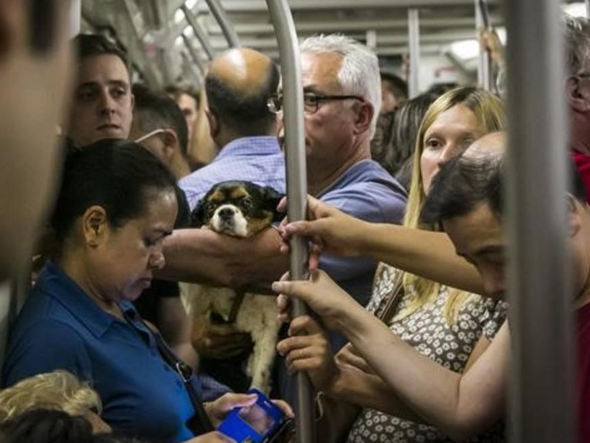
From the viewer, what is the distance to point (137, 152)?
6.98 feet

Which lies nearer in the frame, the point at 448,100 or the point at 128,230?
the point at 128,230

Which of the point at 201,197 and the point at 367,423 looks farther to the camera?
the point at 201,197

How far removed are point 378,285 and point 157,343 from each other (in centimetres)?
48

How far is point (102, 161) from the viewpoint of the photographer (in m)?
2.09

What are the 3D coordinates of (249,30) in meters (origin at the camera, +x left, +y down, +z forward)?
(0.32, -1.36, 8.17)

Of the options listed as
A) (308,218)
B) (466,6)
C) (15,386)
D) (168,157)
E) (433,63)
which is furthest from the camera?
(433,63)

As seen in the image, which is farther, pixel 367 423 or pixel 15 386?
pixel 367 423

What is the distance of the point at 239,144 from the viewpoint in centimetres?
283

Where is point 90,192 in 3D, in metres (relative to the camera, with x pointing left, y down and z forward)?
(0.37, -0.05, 2.06)

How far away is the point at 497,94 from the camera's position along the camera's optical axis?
2.83 m

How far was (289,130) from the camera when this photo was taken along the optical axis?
1839 mm

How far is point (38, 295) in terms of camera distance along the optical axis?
6.36 feet

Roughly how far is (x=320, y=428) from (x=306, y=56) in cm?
82

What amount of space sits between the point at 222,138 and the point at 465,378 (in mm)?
1222

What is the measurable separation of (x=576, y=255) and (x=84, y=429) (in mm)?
742

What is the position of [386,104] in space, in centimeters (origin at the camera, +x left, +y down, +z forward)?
(-37, -47, 470)

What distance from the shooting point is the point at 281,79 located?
1.87m

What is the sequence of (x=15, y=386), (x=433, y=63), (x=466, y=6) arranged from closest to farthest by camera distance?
(x=15, y=386)
(x=466, y=6)
(x=433, y=63)

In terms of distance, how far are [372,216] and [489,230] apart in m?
0.71

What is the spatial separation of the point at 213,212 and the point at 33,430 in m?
1.24

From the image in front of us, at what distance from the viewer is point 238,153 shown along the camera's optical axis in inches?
111

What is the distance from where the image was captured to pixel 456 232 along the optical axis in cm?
175
